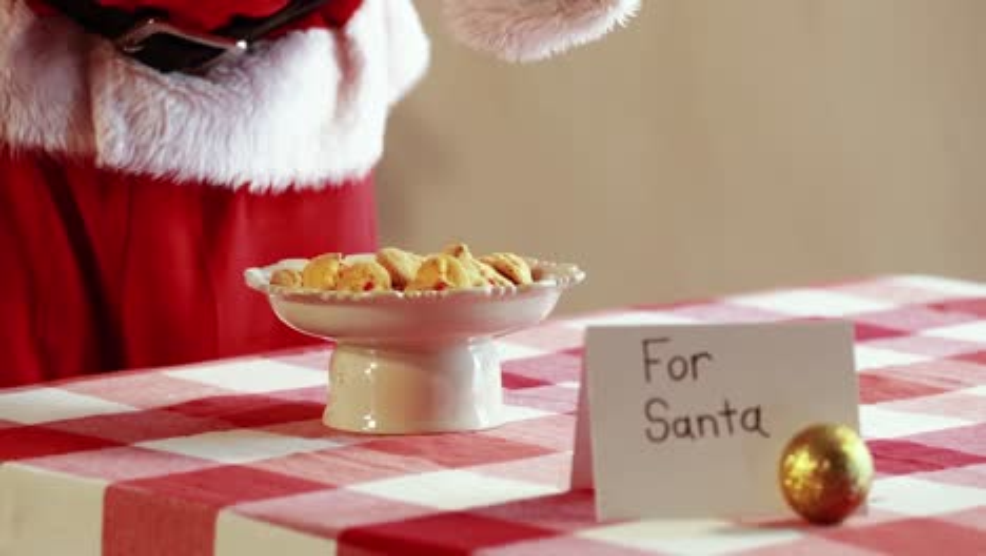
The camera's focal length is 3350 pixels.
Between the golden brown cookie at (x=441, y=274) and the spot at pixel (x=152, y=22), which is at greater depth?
It's the spot at pixel (x=152, y=22).
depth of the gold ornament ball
Its depth is about 5.6 ft.
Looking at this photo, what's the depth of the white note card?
5.8 ft, roughly.
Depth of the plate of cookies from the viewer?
About 6.4 ft from the camera.
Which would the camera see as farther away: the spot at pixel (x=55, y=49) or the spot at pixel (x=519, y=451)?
The spot at pixel (x=55, y=49) is further.
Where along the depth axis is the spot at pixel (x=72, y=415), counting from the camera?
Estimated at 6.6 ft.
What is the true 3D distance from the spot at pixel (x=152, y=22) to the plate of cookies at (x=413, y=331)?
Around 1.6 ft.
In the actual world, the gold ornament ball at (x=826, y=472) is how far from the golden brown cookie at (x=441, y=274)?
Just about 1.1 ft.
